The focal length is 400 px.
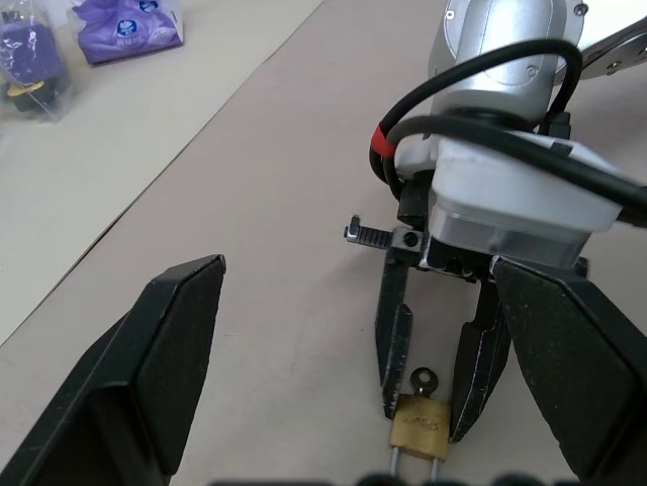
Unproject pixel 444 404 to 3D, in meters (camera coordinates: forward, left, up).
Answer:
(0.176, -0.054, -0.071)

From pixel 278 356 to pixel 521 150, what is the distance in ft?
0.469

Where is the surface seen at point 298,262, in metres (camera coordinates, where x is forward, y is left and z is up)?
(0.234, 0.014, -0.011)

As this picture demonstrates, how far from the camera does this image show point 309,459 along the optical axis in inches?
6.52

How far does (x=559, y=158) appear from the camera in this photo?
10.4 centimetres

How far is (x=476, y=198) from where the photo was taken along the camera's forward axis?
114mm

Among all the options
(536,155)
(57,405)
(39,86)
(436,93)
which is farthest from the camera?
(39,86)

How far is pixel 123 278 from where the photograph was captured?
24.5cm

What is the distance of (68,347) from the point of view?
21.6 centimetres

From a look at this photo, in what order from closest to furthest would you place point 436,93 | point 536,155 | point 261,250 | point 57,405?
point 57,405 → point 536,155 → point 436,93 → point 261,250

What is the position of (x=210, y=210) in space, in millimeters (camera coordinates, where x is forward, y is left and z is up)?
(274, 77, 24)

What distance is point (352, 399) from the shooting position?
0.179m

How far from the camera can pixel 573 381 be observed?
2.74 inches

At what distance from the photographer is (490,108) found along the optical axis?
0.145m

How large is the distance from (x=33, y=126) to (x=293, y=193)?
29.7 centimetres

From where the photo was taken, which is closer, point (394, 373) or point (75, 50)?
point (394, 373)

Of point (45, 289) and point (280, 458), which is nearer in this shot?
point (280, 458)

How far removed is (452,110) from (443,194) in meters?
0.052

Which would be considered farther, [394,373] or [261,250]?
[261,250]

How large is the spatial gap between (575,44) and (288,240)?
0.170 metres

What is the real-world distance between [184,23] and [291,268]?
434 millimetres

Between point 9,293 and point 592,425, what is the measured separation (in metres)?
0.302

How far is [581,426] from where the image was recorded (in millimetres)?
67
